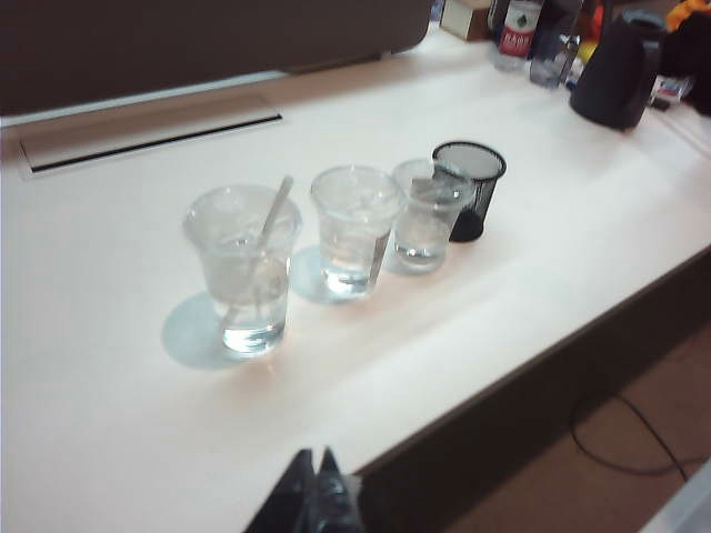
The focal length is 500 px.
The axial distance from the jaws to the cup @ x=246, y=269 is 0.293 meters.
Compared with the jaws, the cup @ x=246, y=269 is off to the left.
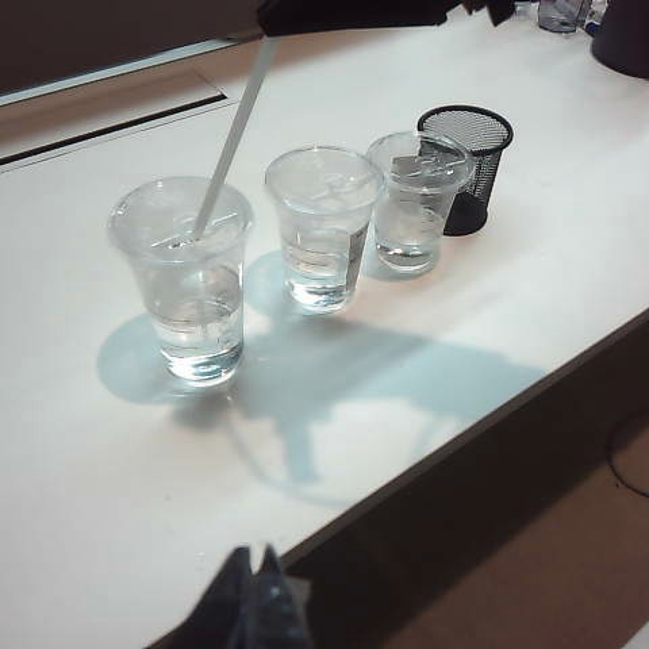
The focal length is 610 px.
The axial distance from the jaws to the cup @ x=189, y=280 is 0.302 meters.
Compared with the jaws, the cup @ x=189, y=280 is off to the left.
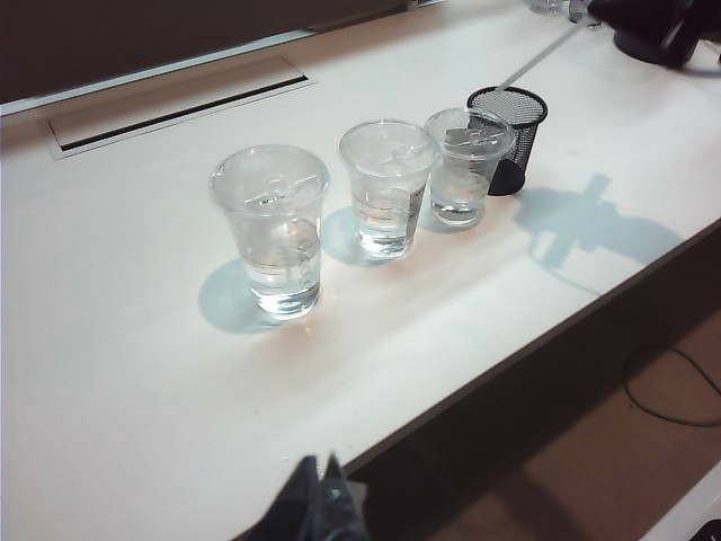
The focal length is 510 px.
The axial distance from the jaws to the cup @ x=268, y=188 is 0.321 meters.
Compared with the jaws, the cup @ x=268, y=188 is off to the left.
